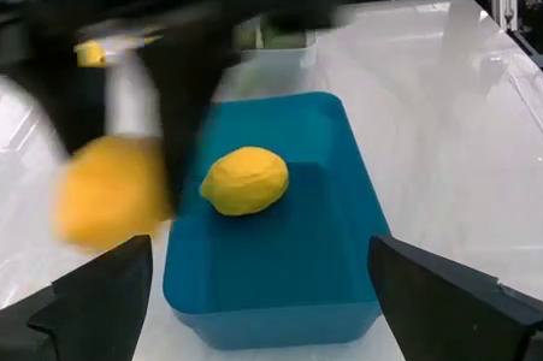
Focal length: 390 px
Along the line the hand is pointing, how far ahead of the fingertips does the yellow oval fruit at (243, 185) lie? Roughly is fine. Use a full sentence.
Along the gripper's pointing direction, the yellow oval fruit at (243, 185) lies ahead of the fingertips by 18 centimetres.
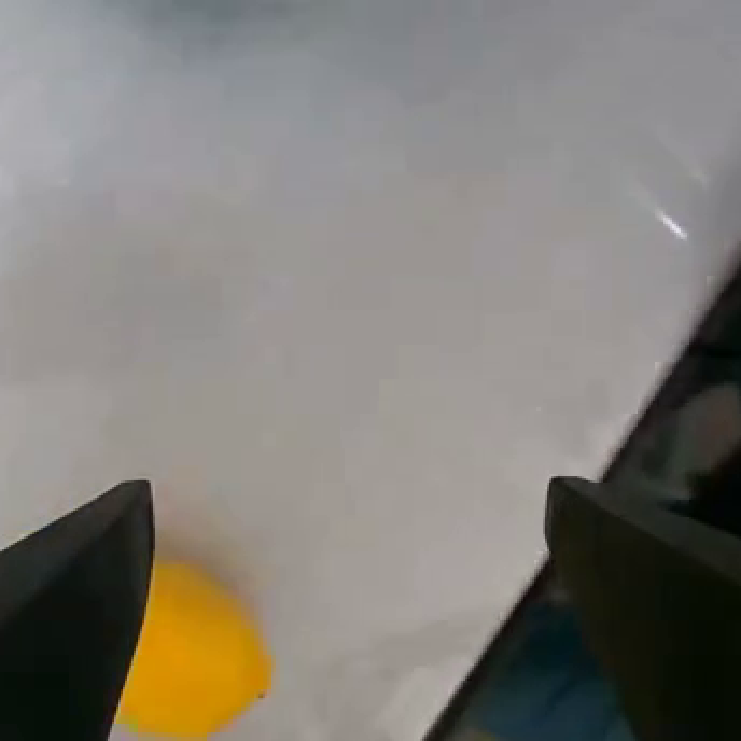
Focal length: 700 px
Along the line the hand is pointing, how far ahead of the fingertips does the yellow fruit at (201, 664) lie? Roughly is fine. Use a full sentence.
Along the gripper's pointing direction, the yellow fruit at (201, 664) lies ahead of the fingertips by 7 centimetres.
